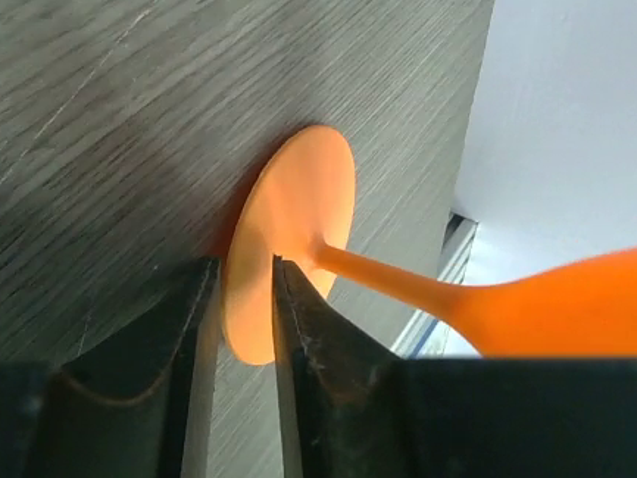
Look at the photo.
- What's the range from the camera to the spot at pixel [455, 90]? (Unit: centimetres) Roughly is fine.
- about 27 centimetres
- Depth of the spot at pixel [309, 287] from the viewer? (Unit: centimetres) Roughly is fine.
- about 12 centimetres
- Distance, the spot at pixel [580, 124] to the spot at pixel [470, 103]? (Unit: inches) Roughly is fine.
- about 4 inches
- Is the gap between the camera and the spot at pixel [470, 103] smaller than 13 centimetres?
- no
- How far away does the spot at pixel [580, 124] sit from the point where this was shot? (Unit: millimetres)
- about 358 millimetres
